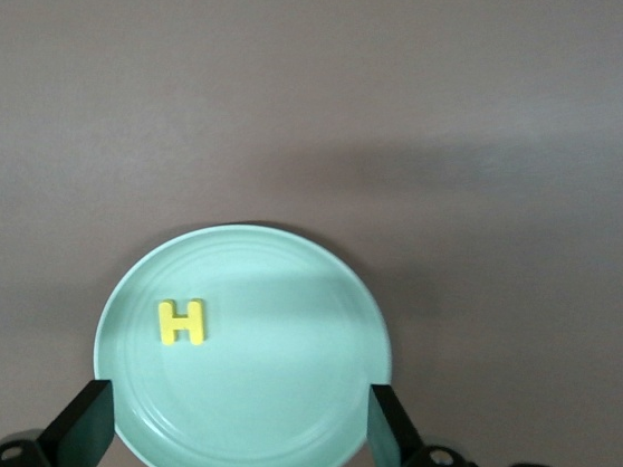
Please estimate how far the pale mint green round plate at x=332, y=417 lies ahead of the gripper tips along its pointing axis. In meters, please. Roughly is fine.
Approximately 0.14 m.

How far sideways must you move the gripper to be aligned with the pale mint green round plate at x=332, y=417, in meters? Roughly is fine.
Maybe 0.06 m right.

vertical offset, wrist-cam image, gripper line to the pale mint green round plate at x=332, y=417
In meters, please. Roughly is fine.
A correction of 0.08 m down.

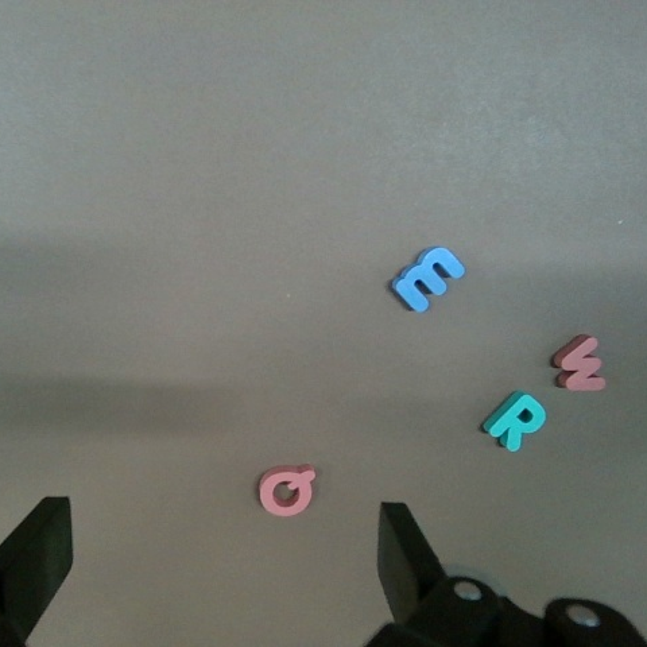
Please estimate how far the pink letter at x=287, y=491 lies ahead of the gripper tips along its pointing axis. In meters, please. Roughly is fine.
Approximately 0.17 m.

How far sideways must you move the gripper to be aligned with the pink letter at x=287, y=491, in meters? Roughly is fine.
Maybe 0.03 m right.

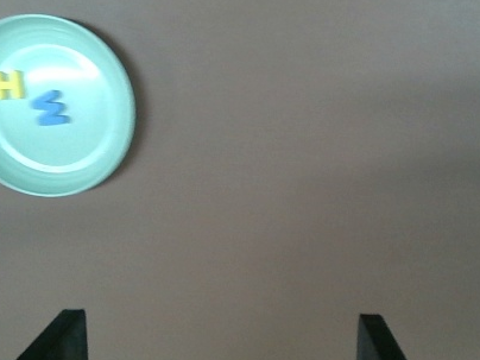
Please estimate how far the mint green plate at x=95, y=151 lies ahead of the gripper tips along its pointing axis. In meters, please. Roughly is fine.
Approximately 0.37 m.

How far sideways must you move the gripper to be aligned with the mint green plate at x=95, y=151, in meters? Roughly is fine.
Maybe 0.17 m left.

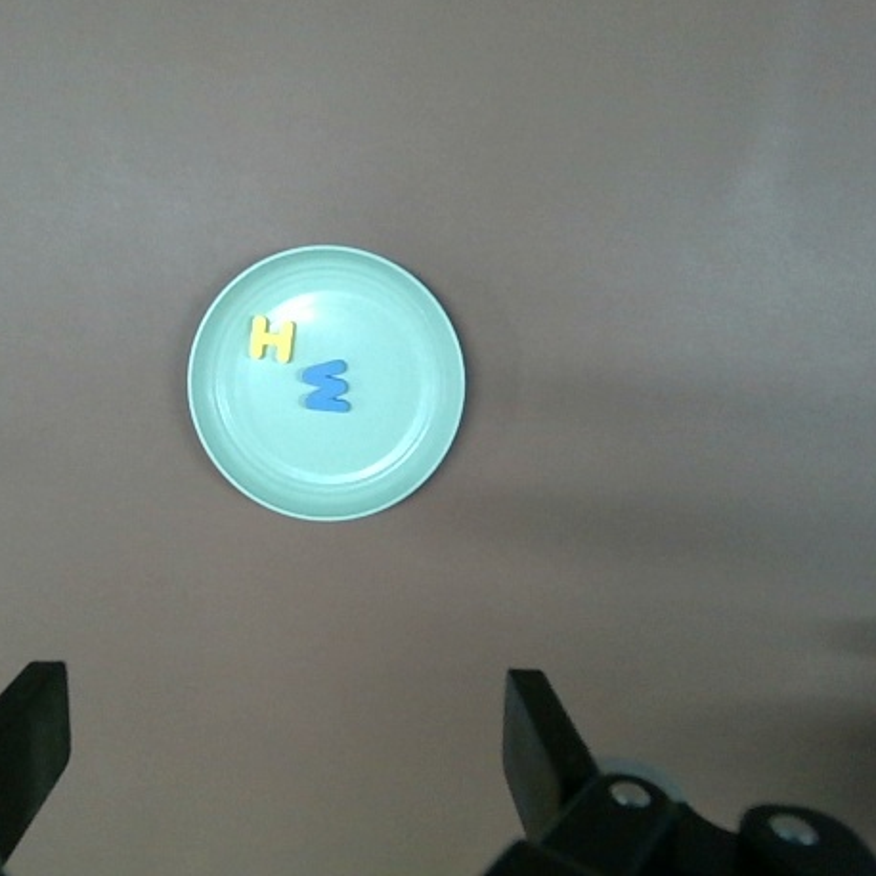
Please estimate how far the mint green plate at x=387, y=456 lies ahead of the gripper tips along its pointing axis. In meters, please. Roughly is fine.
Approximately 0.40 m.

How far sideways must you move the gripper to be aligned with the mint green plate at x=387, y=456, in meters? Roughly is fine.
Maybe 0.05 m right.

